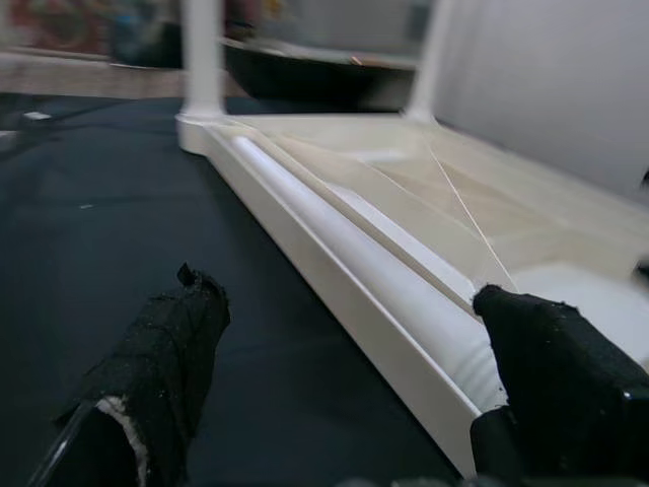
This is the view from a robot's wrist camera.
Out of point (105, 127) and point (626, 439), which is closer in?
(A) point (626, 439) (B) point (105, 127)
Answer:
A
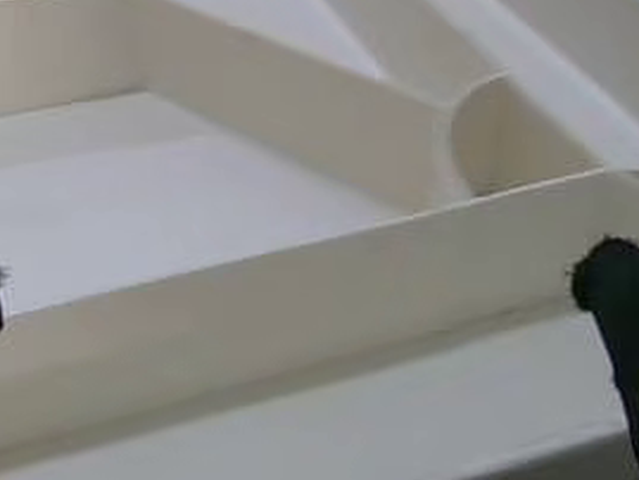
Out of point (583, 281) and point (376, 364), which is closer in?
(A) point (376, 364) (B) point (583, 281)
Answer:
B
